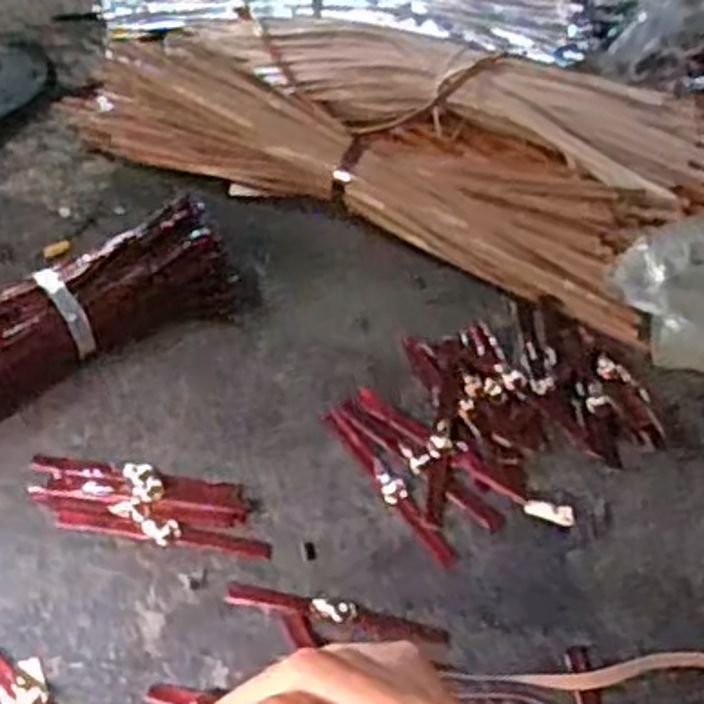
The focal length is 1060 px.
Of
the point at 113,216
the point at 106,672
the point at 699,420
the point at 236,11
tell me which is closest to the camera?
the point at 106,672

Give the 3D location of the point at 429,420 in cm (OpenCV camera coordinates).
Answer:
(5.5, 4.9, 76.1)

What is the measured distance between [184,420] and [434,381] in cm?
18.4

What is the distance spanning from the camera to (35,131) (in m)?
0.971

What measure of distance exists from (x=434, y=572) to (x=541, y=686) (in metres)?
0.097

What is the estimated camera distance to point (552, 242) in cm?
91.0

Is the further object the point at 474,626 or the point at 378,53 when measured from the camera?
the point at 378,53

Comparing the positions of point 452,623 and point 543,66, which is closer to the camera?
point 452,623

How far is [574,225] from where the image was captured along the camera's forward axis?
3.013 ft

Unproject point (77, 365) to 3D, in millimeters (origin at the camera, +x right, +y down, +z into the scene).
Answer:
(-202, 10, 775)

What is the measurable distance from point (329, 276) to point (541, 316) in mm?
173

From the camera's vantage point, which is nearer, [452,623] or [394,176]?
[452,623]

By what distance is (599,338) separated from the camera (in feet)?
2.784

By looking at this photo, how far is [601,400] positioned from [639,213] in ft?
0.716

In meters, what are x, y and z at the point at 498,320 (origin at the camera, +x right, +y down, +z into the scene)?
(0.116, -0.025, 0.856)

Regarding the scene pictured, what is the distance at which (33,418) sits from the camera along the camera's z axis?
2.481 feet

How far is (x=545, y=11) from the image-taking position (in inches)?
39.02

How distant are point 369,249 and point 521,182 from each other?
0.162m

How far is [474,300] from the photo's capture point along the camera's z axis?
0.873 metres

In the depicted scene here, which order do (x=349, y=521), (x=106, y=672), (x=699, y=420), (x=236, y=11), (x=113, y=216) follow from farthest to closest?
(x=236, y=11) > (x=113, y=216) > (x=699, y=420) > (x=349, y=521) > (x=106, y=672)

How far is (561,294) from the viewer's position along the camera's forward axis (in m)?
0.889

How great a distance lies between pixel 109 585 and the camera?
68.1 centimetres

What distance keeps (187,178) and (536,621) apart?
0.501m
